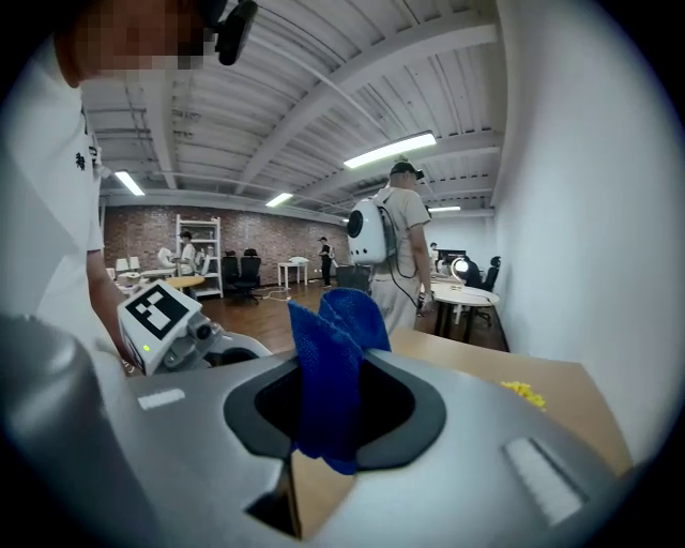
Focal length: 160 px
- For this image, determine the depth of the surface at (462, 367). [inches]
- About 18.8 inches.
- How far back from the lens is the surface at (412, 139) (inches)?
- The camera is 47.7 inches from the surface at (412, 139).
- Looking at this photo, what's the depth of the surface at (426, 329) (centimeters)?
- That's 214.5 centimeters.
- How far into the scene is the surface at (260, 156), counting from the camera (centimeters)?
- The depth is 209.6 centimeters.
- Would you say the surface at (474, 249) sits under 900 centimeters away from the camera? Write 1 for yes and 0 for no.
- 1
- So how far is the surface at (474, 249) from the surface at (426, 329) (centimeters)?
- I'd say 324.3 centimeters.
